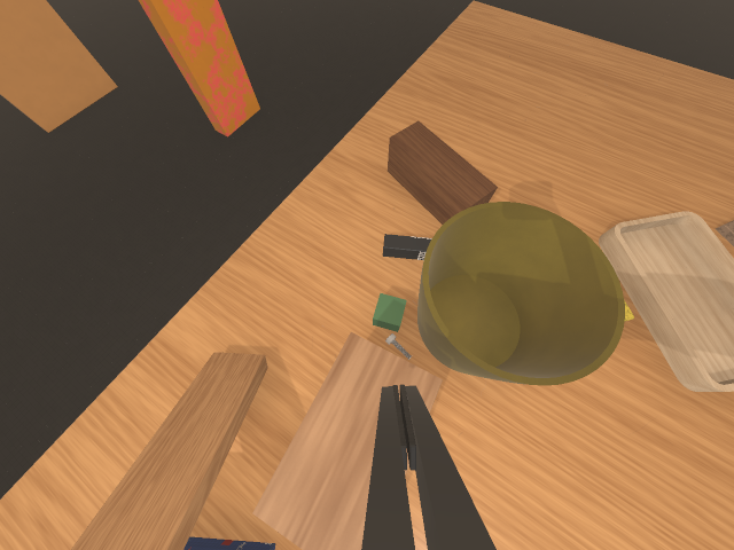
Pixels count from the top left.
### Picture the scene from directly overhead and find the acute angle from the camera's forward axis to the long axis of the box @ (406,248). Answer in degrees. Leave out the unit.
81

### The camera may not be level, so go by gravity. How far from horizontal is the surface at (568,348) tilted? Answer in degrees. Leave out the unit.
84

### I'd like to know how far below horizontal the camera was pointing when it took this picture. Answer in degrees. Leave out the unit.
67

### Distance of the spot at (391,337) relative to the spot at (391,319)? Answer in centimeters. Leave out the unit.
2.3

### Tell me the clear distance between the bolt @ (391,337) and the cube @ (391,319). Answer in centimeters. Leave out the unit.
0.4

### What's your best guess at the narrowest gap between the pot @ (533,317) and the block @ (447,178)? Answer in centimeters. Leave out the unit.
4.5

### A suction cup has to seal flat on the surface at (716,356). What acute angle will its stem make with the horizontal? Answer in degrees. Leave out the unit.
90

